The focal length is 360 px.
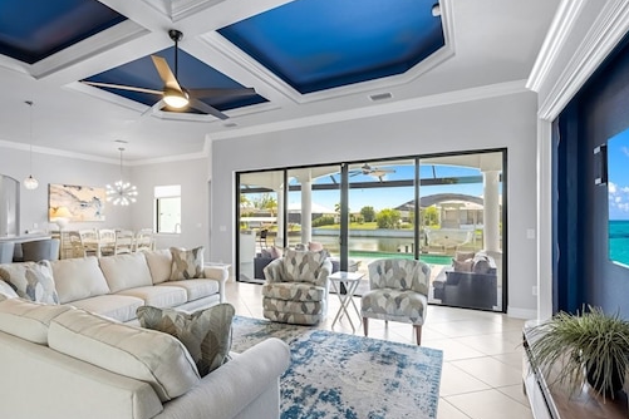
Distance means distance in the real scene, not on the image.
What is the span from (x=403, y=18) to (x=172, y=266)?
3.85 m

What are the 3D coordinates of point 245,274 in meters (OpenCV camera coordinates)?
(-1.44, 1.33, 7.21)

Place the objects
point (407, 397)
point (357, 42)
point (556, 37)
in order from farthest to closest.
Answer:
point (357, 42), point (556, 37), point (407, 397)

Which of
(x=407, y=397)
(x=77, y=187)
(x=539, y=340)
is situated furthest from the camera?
(x=77, y=187)

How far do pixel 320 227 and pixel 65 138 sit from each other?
573cm

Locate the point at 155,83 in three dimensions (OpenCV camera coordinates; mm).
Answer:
(-2204, -1725, 4860)

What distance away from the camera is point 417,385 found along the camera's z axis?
2782 millimetres

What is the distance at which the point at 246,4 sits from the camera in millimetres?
2980

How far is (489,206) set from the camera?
5.35 meters

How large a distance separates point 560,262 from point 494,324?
1.46 m

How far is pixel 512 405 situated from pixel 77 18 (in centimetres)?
486

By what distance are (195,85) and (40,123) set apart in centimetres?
342

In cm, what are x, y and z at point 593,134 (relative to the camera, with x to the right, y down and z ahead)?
(215, -57, 307)

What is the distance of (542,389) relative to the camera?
184cm

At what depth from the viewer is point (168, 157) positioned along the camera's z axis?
31.7 ft

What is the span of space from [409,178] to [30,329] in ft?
17.2

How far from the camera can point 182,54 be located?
4118 millimetres

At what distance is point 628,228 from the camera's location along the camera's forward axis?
2224 mm

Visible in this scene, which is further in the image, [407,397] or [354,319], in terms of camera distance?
[354,319]

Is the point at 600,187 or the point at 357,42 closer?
the point at 600,187

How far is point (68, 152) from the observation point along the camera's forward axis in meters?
8.58

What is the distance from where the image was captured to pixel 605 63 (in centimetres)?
262
